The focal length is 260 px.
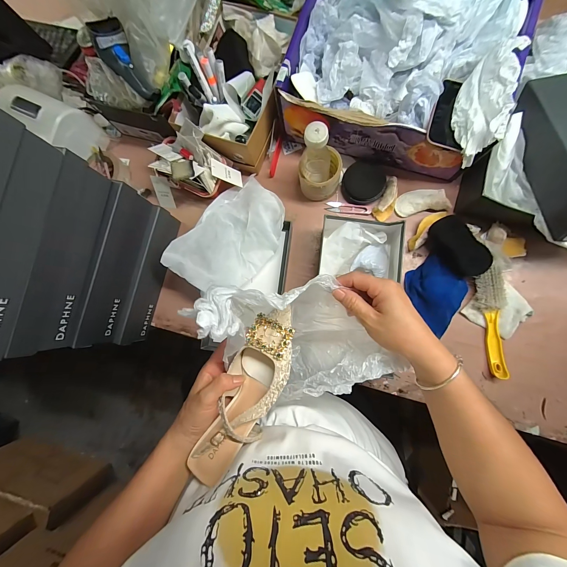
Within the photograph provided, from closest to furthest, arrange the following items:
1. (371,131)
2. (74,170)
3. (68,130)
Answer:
(74,170) → (371,131) → (68,130)

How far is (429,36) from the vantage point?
454 millimetres

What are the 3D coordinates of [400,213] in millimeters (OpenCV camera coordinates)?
(260, -155, 586)

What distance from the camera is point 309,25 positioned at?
50.3 centimetres

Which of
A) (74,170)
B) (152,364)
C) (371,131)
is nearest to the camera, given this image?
(74,170)

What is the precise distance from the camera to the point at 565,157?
0.412m

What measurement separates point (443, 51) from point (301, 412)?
2.206 feet

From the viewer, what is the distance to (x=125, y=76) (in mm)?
556

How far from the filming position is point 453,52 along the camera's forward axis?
484 millimetres

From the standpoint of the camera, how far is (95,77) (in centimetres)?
53.3

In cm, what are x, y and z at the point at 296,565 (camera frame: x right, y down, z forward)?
(0.9, 19.9, 18.7)

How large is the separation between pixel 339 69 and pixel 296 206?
0.263 metres

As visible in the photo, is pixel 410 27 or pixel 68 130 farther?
pixel 68 130

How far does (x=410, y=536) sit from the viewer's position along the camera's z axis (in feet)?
0.653

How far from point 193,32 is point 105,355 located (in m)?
1.497

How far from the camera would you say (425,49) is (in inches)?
18.10

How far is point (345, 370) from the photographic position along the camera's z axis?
0.314 meters

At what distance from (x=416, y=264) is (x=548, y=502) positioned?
0.411m

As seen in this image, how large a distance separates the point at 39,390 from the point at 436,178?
6.423 feet

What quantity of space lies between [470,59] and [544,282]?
0.453 metres

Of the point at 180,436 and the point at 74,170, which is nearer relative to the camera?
the point at 180,436

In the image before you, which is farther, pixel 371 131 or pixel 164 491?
pixel 371 131

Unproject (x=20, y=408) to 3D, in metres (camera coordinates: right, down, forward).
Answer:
(-1.328, 0.628, 1.335)
